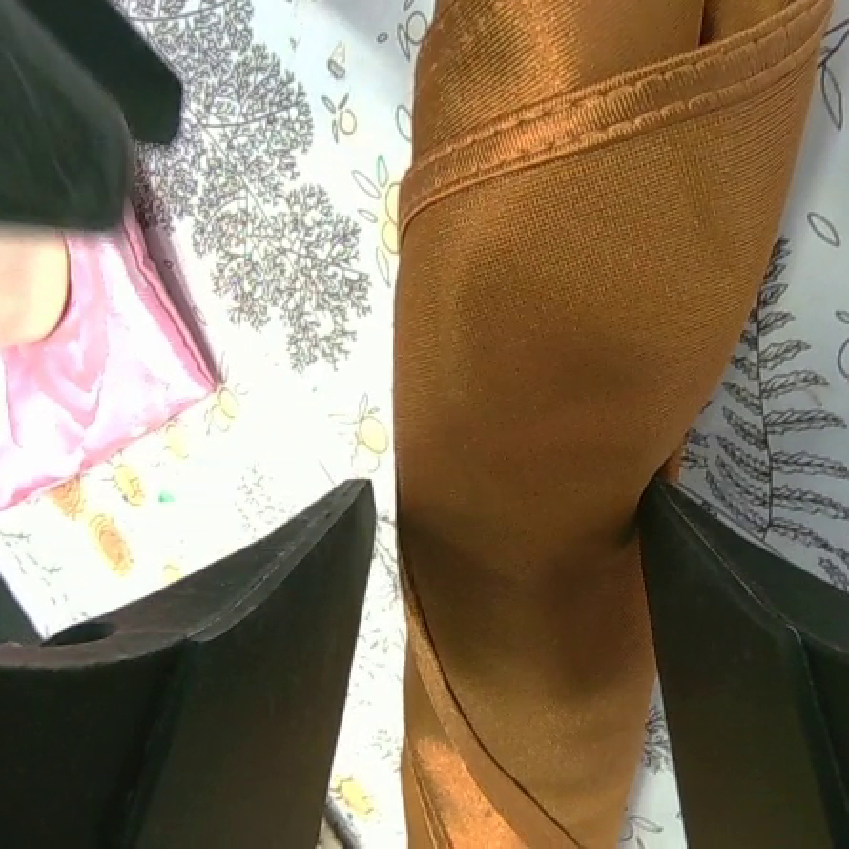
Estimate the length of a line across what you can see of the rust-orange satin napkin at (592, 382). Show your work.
Real span ~ 5.1 cm
Opposite edges: (396, 337), (701, 407)
Apparent span = sqrt((701 - 396)**2 + (407 - 337)**2) = 313 px
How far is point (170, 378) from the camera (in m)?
0.221
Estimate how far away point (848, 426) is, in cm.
13.0
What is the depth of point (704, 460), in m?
0.147
